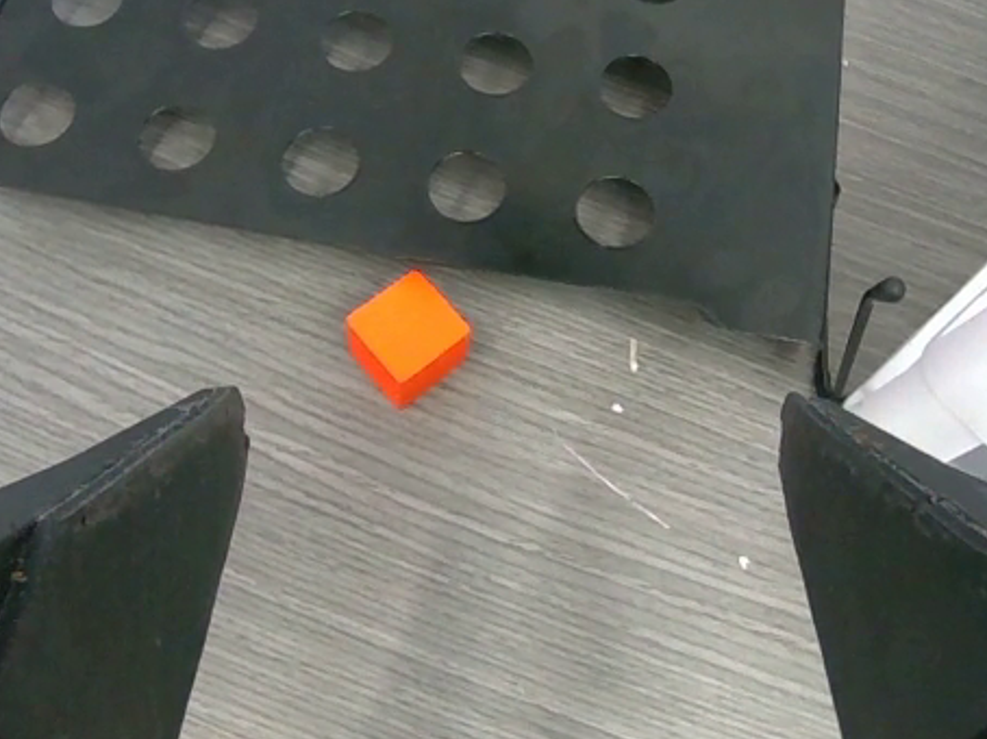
Considering only the vertical axis of the image, is the red-and-yellow block near (x=407, y=327) down or up from the perforated plate near (x=361, y=27)? down
Hey, quick question: would the red-and-yellow block near (x=407, y=327) be narrow enough for the gripper if the fingers open to 4cm? Return a boolean. true
